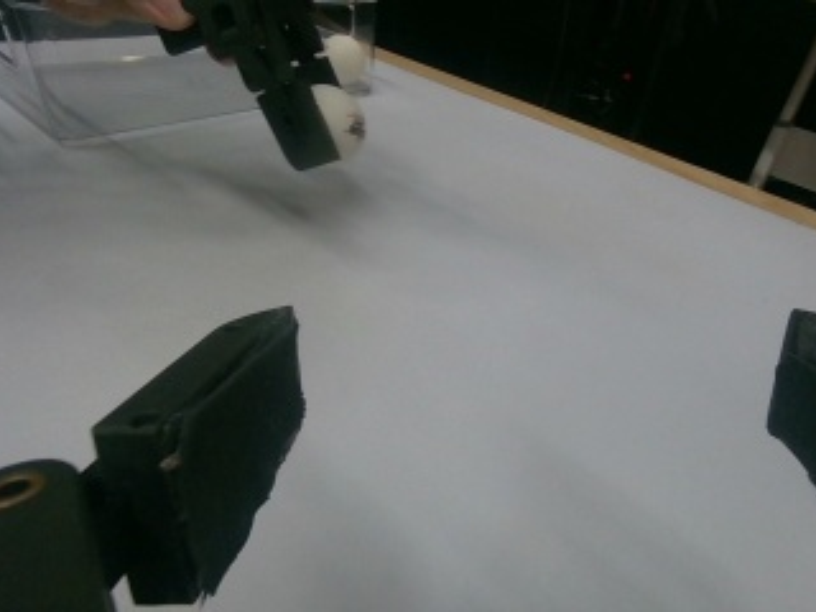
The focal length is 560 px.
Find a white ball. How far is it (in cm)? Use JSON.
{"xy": [342, 113], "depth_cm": 26.6}
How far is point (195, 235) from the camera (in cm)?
27.8
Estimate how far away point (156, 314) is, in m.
0.228
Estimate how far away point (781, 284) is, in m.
0.321
